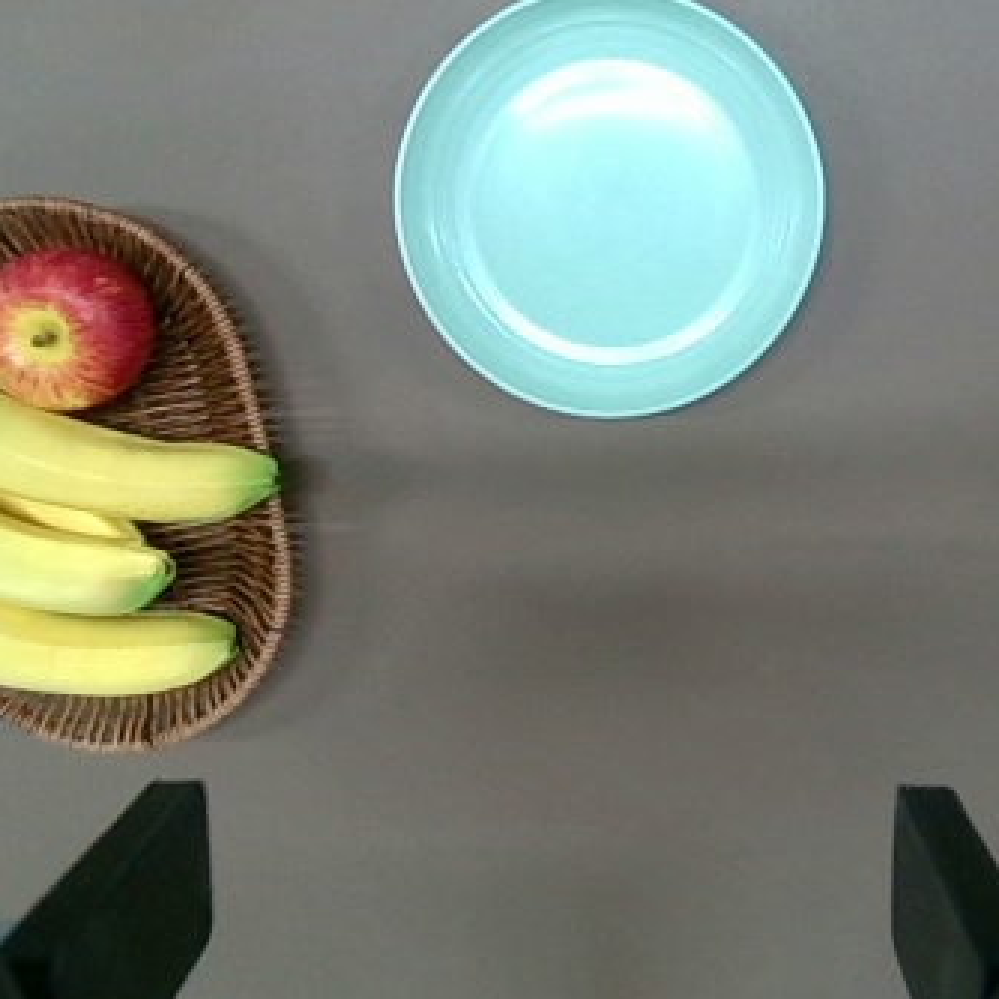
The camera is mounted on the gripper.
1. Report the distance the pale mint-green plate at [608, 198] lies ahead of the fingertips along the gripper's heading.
To be level with the pale mint-green plate at [608, 198], the gripper must still advance 15.6 inches.
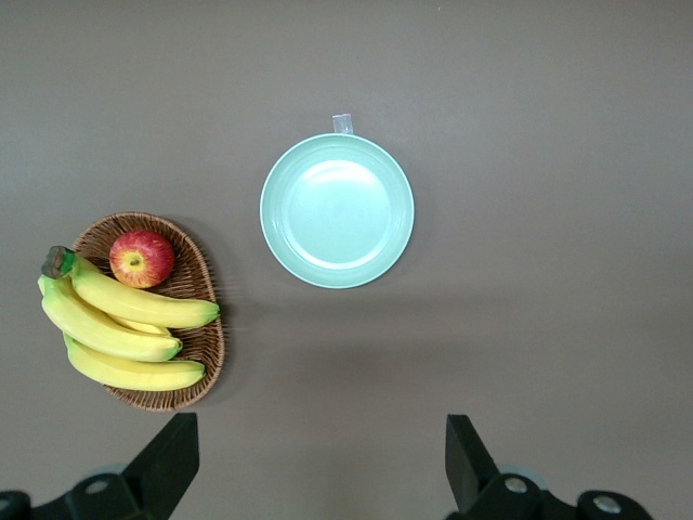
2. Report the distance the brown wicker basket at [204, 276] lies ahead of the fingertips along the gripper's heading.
To be level with the brown wicker basket at [204, 276], the gripper must still advance 15.7 inches.
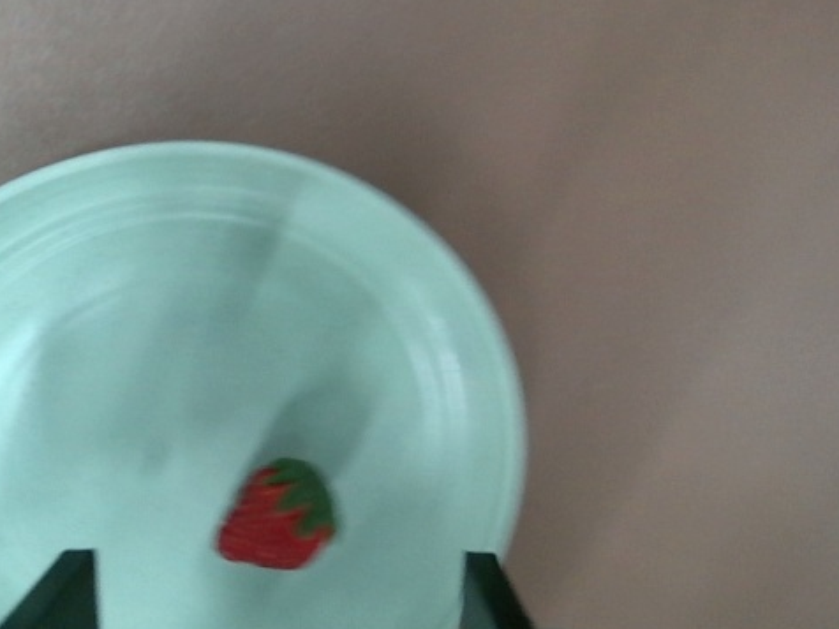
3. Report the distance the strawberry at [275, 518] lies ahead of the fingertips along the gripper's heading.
To be level with the strawberry at [275, 518], the gripper must still advance 1.2 inches.
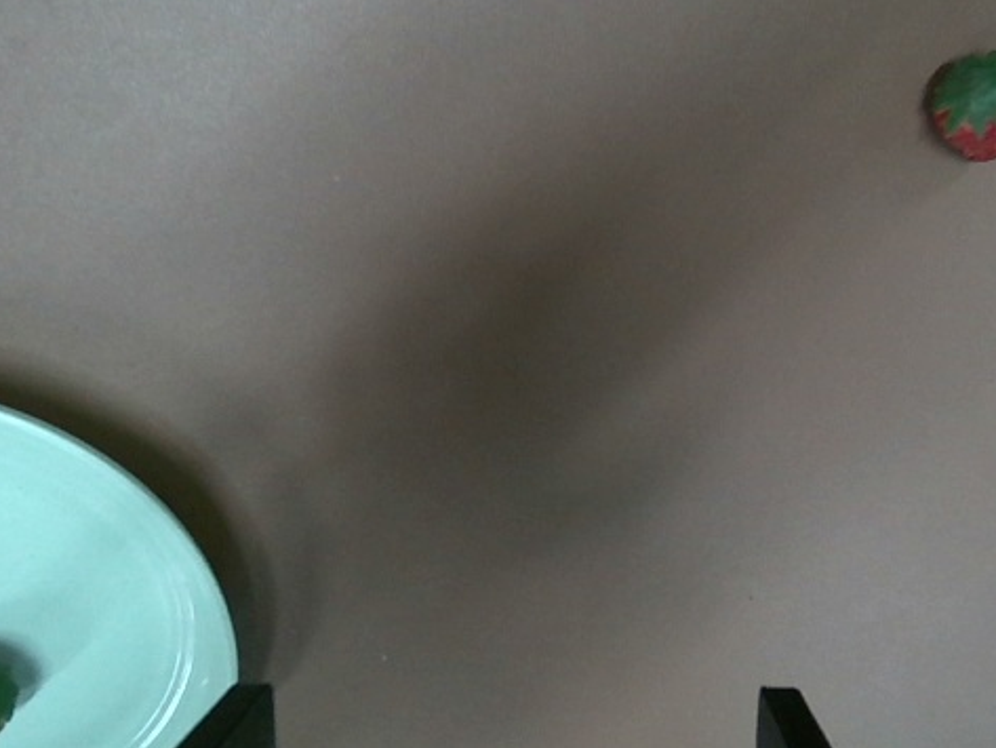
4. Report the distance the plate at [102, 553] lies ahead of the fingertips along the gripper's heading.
To be level with the plate at [102, 553], the gripper must still advance 3.8 inches.
